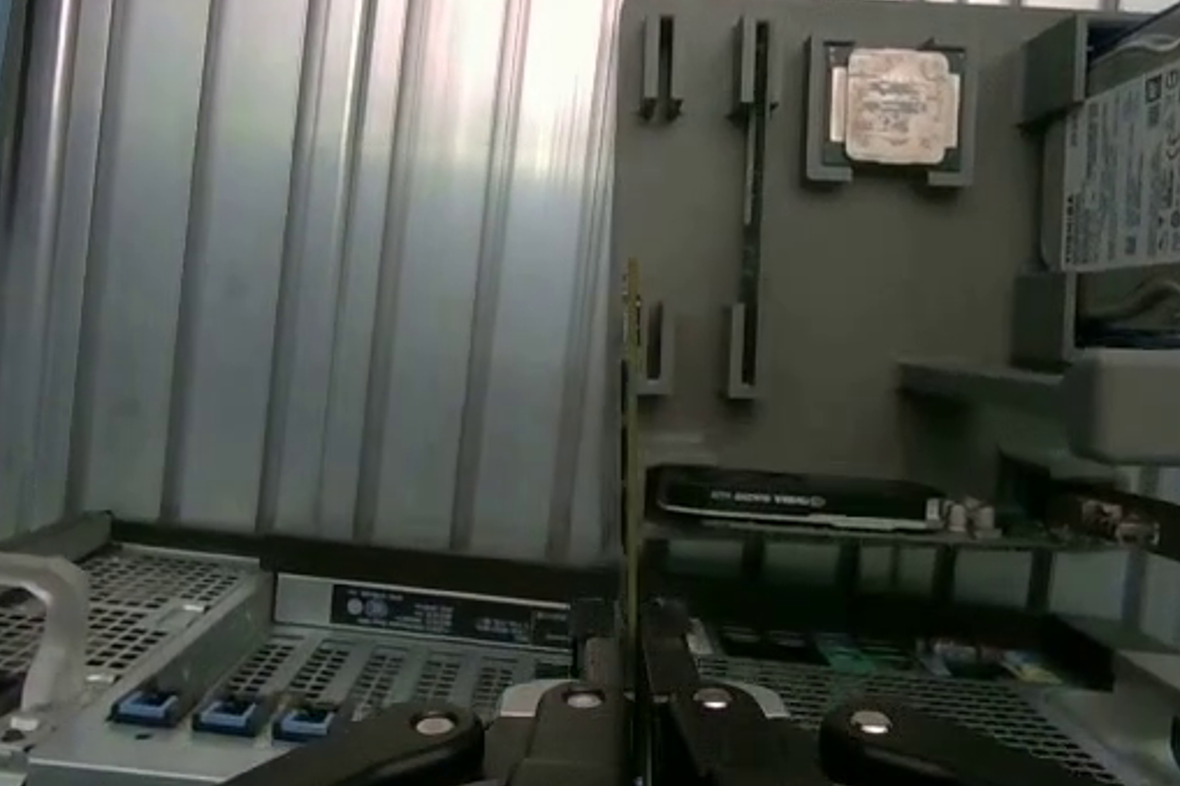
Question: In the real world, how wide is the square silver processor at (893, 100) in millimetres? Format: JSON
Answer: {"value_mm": 49}

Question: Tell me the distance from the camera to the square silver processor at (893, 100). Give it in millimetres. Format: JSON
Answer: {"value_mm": 344}

